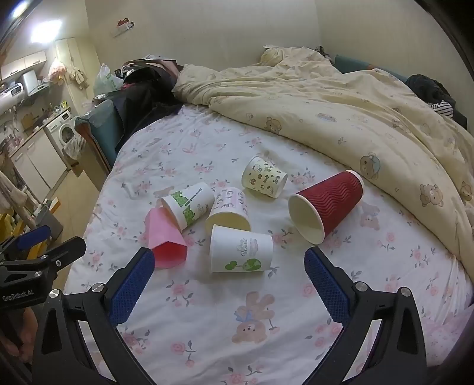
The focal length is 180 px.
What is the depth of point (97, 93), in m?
0.823
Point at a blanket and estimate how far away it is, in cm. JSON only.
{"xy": [341, 112], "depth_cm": 41.3}
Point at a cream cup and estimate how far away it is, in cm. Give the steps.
Pixel: (264, 176)
Edges: (258, 192), (270, 162)
Size in pixels = sqrt((270 - 258)^2 + (192 - 162)^2) = 32 px
Real size: about 6.0 cm
Distance from the camera = focal length * real size / size in pixels = 180 * 6.0 / 32 = 33.8 cm
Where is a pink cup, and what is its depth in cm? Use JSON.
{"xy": [164, 237], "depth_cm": 24.7}
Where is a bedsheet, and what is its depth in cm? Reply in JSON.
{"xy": [207, 311], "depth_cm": 21.7}
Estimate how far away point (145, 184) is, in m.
0.429
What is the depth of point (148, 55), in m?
1.090
